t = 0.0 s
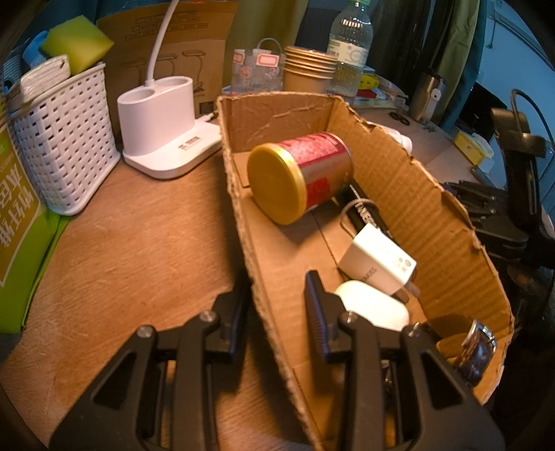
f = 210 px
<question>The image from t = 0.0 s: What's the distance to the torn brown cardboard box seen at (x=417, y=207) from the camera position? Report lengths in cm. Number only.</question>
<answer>12.9</answer>
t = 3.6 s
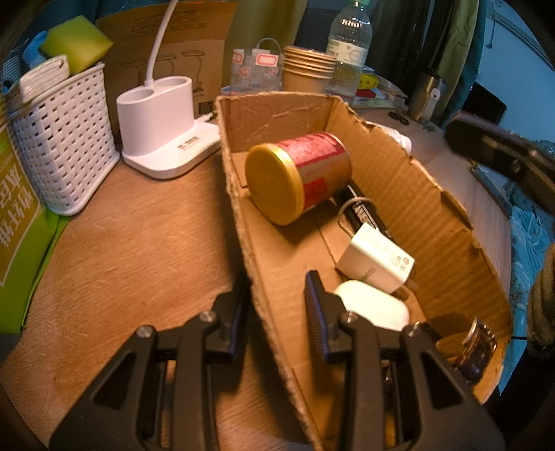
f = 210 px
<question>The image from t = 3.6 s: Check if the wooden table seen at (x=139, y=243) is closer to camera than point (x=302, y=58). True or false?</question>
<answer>True.</answer>
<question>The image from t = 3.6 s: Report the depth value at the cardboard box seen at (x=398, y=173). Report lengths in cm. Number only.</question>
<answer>14.1</answer>
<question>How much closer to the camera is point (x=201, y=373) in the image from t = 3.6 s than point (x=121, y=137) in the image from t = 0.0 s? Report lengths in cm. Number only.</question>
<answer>14.6</answer>
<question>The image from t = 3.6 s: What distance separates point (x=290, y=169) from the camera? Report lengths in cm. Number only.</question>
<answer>11.8</answer>
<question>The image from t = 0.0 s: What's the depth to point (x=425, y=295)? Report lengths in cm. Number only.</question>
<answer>12.2</answer>
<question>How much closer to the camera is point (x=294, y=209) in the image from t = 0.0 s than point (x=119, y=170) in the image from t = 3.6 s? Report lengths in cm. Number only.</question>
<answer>4.4</answer>
